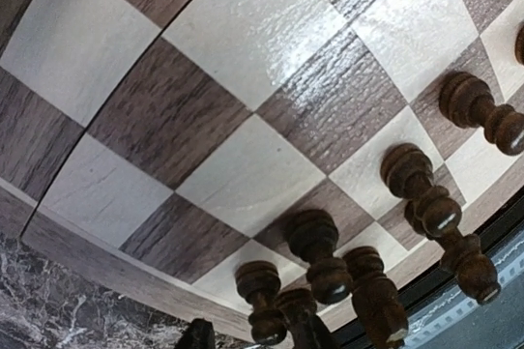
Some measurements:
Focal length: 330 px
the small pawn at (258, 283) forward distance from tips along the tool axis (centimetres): 1.4
